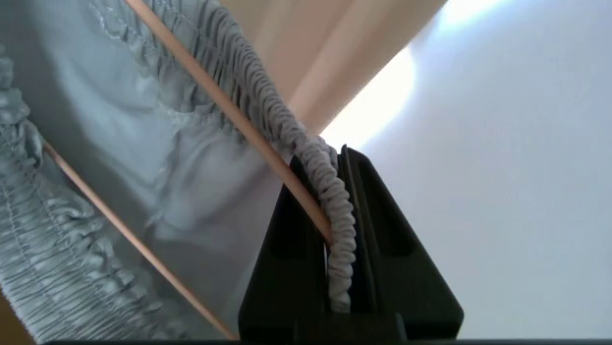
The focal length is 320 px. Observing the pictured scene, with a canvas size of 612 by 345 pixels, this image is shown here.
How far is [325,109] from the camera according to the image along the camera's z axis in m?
1.077

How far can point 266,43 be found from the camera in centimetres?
81.5

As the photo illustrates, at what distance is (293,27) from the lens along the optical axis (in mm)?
784

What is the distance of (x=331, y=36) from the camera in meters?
0.812

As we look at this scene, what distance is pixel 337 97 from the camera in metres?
1.038

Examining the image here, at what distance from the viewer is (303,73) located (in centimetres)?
92.4
